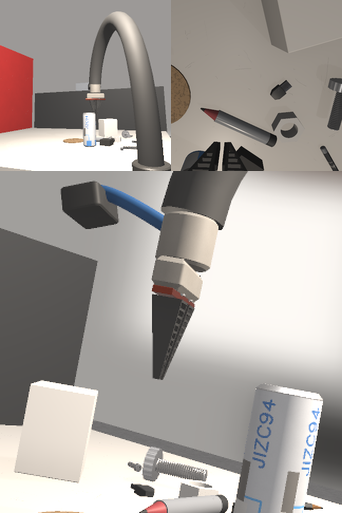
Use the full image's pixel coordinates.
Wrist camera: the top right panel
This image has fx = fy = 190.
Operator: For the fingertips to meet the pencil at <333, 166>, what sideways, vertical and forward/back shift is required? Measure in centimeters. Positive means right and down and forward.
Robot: (+16.9, +12.0, +10.8)
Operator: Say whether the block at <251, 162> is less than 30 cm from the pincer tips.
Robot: Yes.
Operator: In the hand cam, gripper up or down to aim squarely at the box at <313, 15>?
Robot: up
